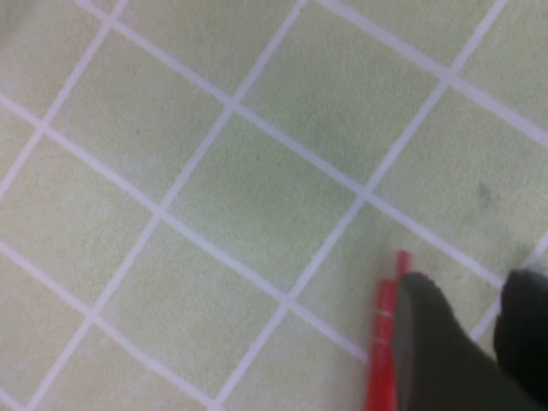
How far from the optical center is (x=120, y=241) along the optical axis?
165mm

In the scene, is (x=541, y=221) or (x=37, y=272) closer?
(x=541, y=221)

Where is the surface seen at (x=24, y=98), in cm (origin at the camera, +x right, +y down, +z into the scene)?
(-7.9, -3.7, 17.0)

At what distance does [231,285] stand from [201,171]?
0.120 ft

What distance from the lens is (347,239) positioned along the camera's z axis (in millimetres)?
155

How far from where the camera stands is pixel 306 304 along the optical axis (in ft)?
0.514

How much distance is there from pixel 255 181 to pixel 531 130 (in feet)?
0.261

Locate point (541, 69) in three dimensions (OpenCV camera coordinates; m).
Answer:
(0.077, -0.040, 0.146)

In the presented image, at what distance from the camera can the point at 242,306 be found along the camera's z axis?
6.28 inches

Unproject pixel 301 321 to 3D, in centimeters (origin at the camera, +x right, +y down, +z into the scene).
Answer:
(1.1, 3.3, 15.7)

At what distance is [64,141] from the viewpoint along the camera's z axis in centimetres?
16.8

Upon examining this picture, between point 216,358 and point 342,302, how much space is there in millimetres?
43

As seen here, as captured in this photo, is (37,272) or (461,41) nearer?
(461,41)

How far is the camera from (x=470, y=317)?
0.150 meters

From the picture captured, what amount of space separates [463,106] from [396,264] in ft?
0.161

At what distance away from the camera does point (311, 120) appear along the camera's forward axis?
156 millimetres

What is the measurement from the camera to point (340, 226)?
15.5 cm

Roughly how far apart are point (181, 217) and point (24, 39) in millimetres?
78

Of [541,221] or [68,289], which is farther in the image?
[68,289]

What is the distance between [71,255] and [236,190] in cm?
5.8

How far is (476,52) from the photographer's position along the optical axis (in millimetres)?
148
